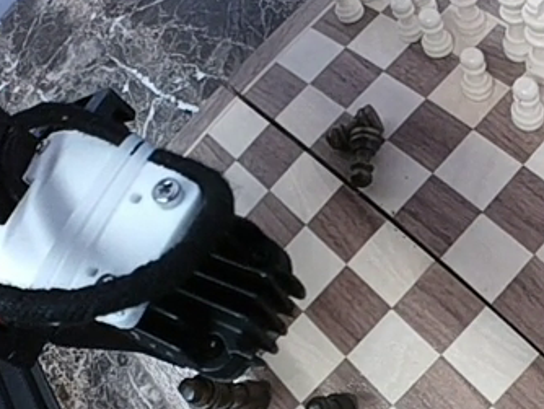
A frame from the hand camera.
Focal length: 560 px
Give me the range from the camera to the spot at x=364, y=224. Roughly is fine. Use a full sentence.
The spot at x=364, y=224 has a depth from the camera of 26 cm.
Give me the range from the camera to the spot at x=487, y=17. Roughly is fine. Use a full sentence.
The spot at x=487, y=17 has a depth from the camera of 27 cm.
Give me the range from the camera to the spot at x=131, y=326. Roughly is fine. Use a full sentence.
The spot at x=131, y=326 has a depth from the camera of 11 cm.
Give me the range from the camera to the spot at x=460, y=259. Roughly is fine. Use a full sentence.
The spot at x=460, y=259 has a depth from the camera of 23 cm.
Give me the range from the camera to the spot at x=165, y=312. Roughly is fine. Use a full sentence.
The spot at x=165, y=312 has a depth from the camera of 12 cm.
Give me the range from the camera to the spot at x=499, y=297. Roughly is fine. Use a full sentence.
The spot at x=499, y=297 has a depth from the camera of 22 cm.
